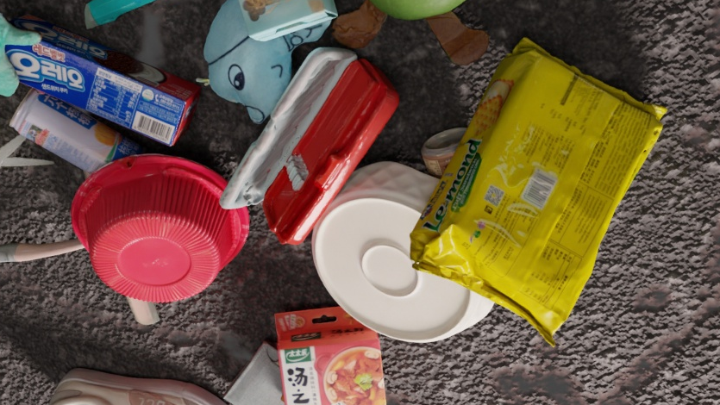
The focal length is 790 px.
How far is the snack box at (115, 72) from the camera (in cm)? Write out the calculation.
Edge pixels: (7, 45), (188, 122)
Physical size: about 20.3 cm
Size in the image = sqrt((188 - 7)^2 + (122 - 45)^2) = 197 px
Depth = focal length * physical size / size in the image = 790 * 20.3 / 197 = 81.4 cm
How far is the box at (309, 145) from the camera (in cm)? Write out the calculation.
Edge pixels: (374, 66), (269, 229)
Physical size: about 19.1 cm
Size in the image = sqrt((374 - 269)^2 + (229 - 66)^2) = 194 px
Depth = focal length * physical size / size in the image = 790 * 19.1 / 194 = 77.8 cm
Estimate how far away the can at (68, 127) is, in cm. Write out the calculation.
Edge pixels: (29, 89), (136, 154)
Physical size: about 13.2 cm
Size in the image = sqrt((136 - 29)^2 + (154 - 89)^2) = 125 px
Depth = focal length * physical size / size in the image = 790 * 13.2 / 125 = 83.4 cm
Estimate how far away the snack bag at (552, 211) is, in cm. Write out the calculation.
Edge pixels: (591, 77), (480, 295)
Physical size: about 22.1 cm
Size in the image = sqrt((591 - 480)^2 + (295 - 77)^2) = 245 px
Depth = focal length * physical size / size in the image = 790 * 22.1 / 245 = 71.3 cm
